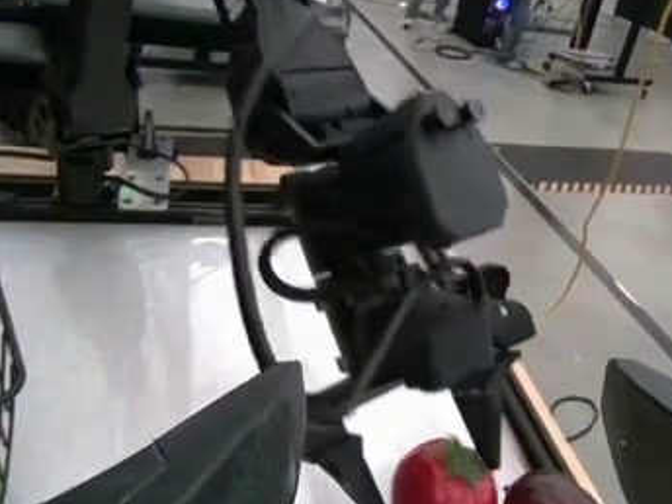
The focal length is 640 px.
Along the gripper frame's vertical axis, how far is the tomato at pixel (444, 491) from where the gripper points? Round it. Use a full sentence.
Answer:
For the arm to point straight at the tomato at pixel (444, 491), its up/down shift in the gripper's own frame is 21 cm down.
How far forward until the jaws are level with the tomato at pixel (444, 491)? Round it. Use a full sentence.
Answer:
The approach depth from the fingertips to the tomato at pixel (444, 491) is about 23 cm.
